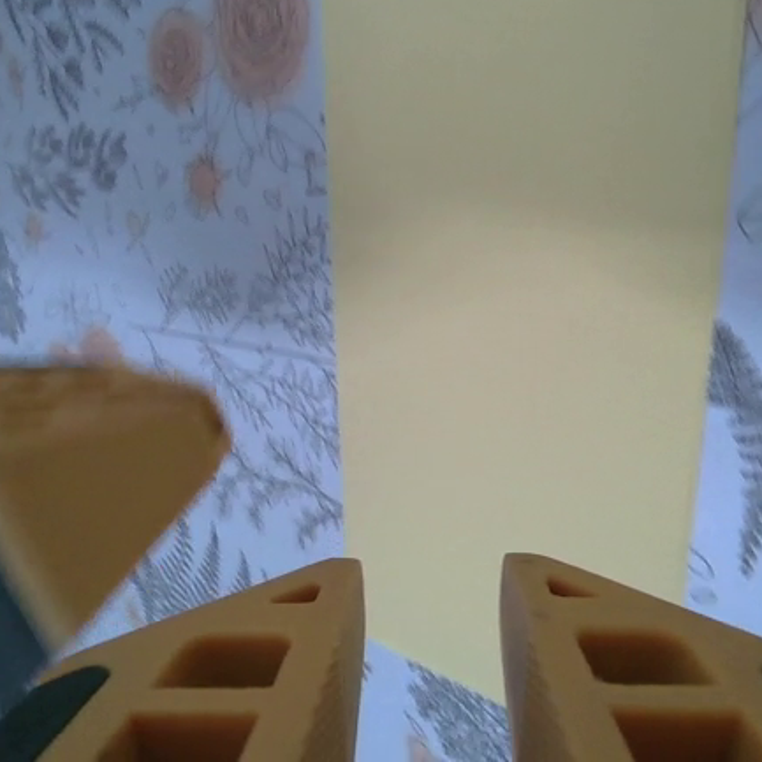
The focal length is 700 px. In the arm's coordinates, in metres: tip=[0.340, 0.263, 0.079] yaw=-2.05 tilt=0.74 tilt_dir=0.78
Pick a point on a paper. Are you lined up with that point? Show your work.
Paper: at (525, 236)
Where the gripper would land, going straight down: (641, 444)
Offset right in the image ≈ -0.028 m
Offset up in the image ≈ 0.041 m
Image right, in the arm's axes = (cos(yaw), sin(yaw)) = (cos(-2.05), sin(-2.05)) = (-0.461, -0.887)
Image up, in the arm's axes = (-sin(yaw), cos(yaw)) = (0.887, -0.461)
Move = offset right × image right + offset up × image up = -0.028 × (-0.461, -0.887) + 0.041 × (0.887, -0.461) = (0.049, 0.006) m
New position = tip + move = (0.340, 0.263) + (0.049, 0.006) = (0.389, 0.269) m
Length of the move = √(0.049² + 0.006²) = 0.049 m
Lined up (within 0.02 m)? 0.049 ≥ 0.02, so no
